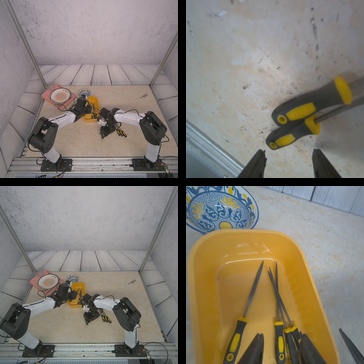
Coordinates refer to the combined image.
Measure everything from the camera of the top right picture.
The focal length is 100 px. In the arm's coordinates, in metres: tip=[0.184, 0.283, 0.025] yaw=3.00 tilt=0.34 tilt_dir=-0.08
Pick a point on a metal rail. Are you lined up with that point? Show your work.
Metal rail: at (187, 146)
Going straight down, the gripper lands at: (290, 147)
Gap right in the image ≈ -0.258 m
Gap up in the image ≈ -0.126 m
Image right, in the arm's axes = (cos(yaw), sin(yaw)) = (cos(3.00), sin(3.00)) = (-0.990, 0.141)
Image up, in the arm's axes = (-sin(yaw), cos(yaw)) = (-0.141, -0.990)
Move = gap right · image right + gap up · image up = -0.258 · (-0.990, 0.141) + (-0.126) · (-0.141, -0.990) = (0.273, 0.088) m
Target = tip + move = (0.184, 0.283) + (0.273, 0.088) = (0.457, 0.371) m
Distance to move = √(0.273² + 0.088²) = 0.287 m
Lined up (within 0.02 m)? 0.287 ≥ 0.02, so no
